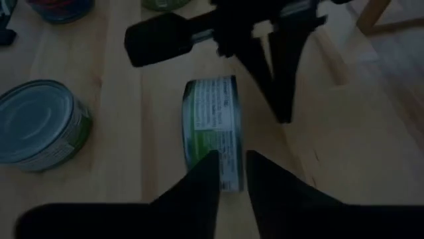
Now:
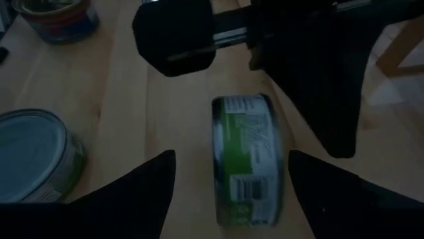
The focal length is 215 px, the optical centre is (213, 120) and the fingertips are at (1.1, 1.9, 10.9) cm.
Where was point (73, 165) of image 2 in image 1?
[81, 125]
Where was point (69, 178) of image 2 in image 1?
[79, 135]
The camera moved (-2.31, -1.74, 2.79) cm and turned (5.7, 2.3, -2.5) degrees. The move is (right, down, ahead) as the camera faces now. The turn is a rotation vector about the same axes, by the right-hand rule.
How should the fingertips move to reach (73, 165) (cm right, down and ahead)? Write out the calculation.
Same point in image 1: (81, 125)
Lens distortion: small
Without the rotation = (81, 125) rotated by (-5.7, -2.3, 2.5) degrees = (67, 141)
Parallax in y = 141 - 165 = -24 px
Pixels from centre = 141 - 120 = 21 px
Depth = (focal length × move down - pixels from centre × move ahead) / parallax = (215 × (-1.74) - 21 × 2.79) / (-24) = (-374.1 - 58.59) / (-24) = -432.69 / (-24) = 18.0 cm
Right of the camera = (x - centre x) × depth / focal length = (73 - 213) × 18.0 / 215 = -11.7 cm
Down from the camera = (y - centre y) × depth / focal length = (165 - 120) × 18.0 / 215 = 3.8 cm
Offset = (right, down, depth) - fingertips = (-11.7, 3.8, 18.0) - (1.1, 1.9, 10.9) = (-12.8, 1.9, 7.1) cm
Would the fingertips close on that exact spot? no
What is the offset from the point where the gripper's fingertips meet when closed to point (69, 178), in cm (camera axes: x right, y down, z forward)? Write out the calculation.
Same point in image 1: (79, 135)
Lens distortion: small
Without the rotation = (79, 135) rotated by (-5.7, -2.3, 2.5) degrees = (64, 151)
Parallax in y = 151 - 178 = -27 px
Pixels from centre = 151 - 120 = 31 px
Depth = (focal length × move down - pixels from centre × move ahead) / parallax = (215 × (-1.74) - 31 × 2.79) / (-27) = (-374.1 - 86.49) / (-27) = -460.59 / (-27) = 17.1 cm
Right of the camera = (x - centre x) × depth / focal length = (69 - 213) × 17.1 / 215 = -11.5 cm
Down from the camera = (y - centre y) × depth / focal length = (178 - 120) × 17.1 / 215 = 4.6 cm
Offset = (right, down, depth) - fingertips = (-11.5, 4.6, 17.1) - (1.1, 1.9, 10.9) = (-12.6, 2.7, 6.2) cm
Would the fingertips close on that exact spot? no
